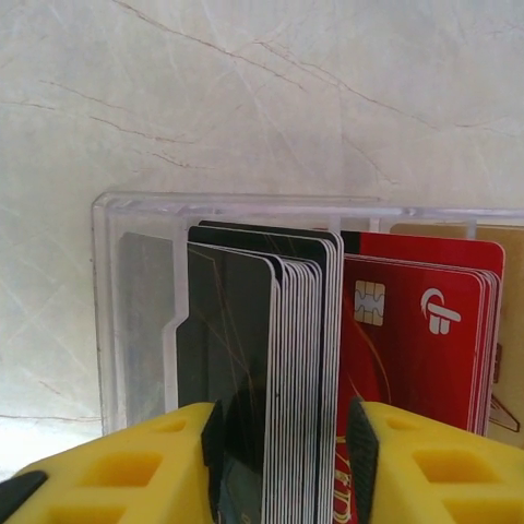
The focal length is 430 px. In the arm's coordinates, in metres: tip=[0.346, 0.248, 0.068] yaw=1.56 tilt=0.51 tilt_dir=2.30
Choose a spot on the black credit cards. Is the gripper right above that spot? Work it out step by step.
Black credit cards: at (263, 360)
Where the gripper would land: (286, 425)
Error right in the image: about -0.006 m
Error up in the image: about 0.017 m
Image right, in the arm's axes = (cos(yaw), sin(yaw)) = (cos(1.56), sin(1.56)) = (0.011, 1.000)
Image up, in the arm's axes = (-sin(yaw), cos(yaw)) = (-1.000, 0.011)
Move = error right * image right + error up * image up = -0.006 * (0.011, 1.000) + 0.017 * (-1.000, 0.011) = (-0.017, -0.006) m
Goal = tip + move = (0.346, 0.248) + (-0.017, -0.006) = (0.329, 0.242) m
Distance to move = sqrt((-0.017)^2 + (-0.006)^2) = 0.018 m
Lined up (within 0.02 m)? 0.018 < 0.02, so yes
